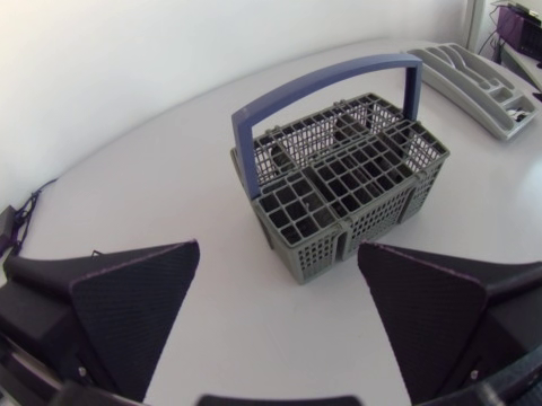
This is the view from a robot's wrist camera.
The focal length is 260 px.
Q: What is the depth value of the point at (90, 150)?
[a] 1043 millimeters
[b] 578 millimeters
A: b
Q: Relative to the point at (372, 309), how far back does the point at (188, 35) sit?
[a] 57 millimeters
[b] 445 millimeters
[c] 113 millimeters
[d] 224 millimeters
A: d
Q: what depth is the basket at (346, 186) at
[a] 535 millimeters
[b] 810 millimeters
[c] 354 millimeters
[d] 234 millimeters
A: d
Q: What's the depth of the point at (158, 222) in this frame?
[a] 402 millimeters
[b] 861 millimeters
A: a
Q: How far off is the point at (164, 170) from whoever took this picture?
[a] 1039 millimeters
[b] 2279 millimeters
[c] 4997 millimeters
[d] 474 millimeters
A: d
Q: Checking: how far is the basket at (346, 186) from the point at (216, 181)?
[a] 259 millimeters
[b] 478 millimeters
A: a
